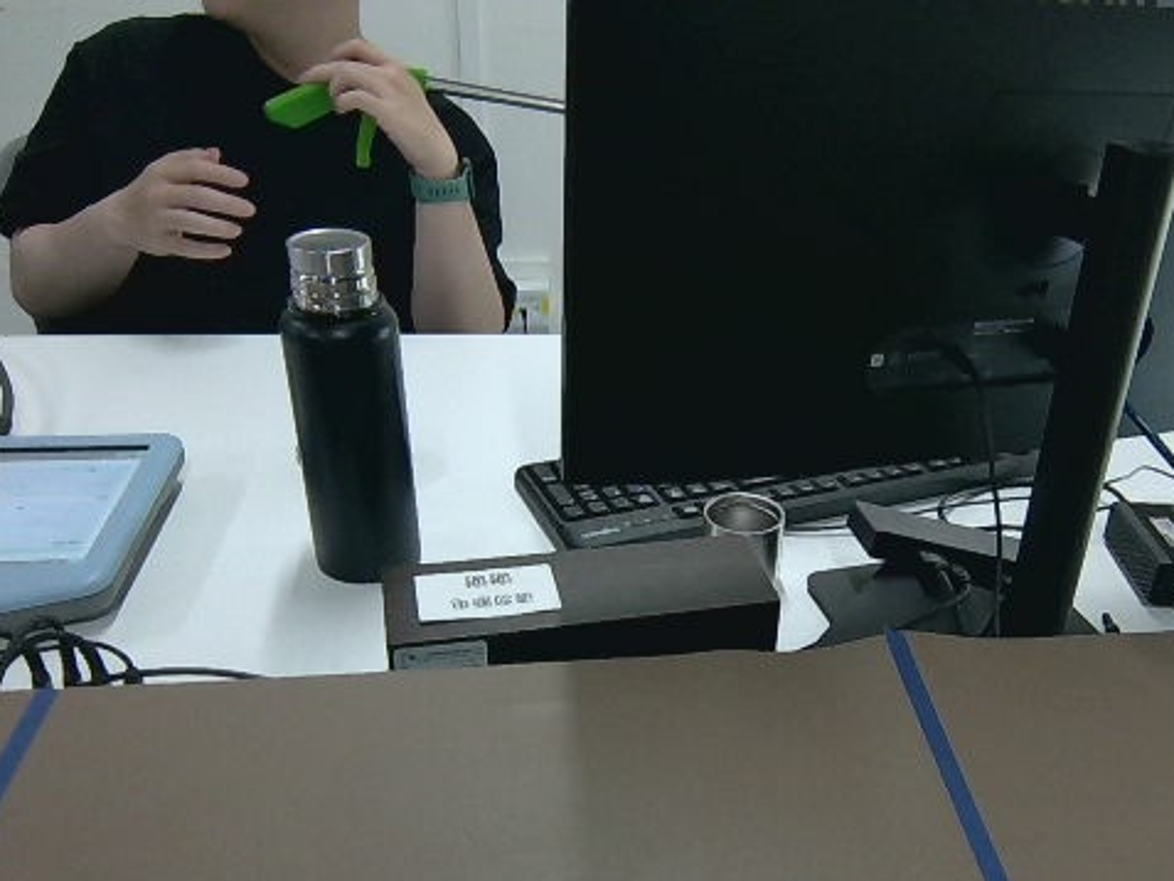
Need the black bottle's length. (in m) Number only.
0.230

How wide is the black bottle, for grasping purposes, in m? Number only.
0.068

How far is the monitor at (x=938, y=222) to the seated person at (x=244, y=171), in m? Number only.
0.880

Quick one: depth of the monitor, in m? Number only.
0.600

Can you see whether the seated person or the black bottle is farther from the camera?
seated person

